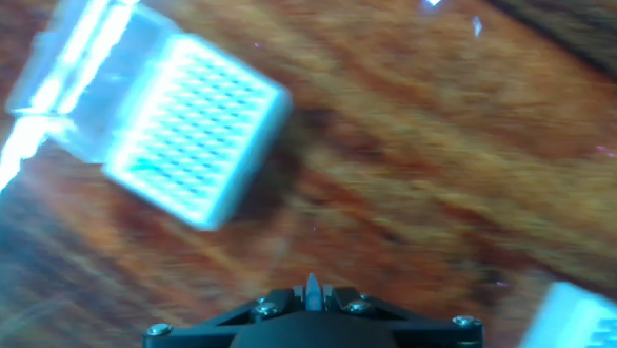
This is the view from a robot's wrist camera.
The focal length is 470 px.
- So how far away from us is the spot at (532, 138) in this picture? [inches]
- 15.1 in
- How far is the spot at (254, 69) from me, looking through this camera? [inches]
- 15.5 in
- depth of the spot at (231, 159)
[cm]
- 34.0 cm
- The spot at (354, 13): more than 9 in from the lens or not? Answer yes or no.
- yes
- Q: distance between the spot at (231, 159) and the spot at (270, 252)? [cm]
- 9.8 cm
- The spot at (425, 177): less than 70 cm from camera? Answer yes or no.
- yes
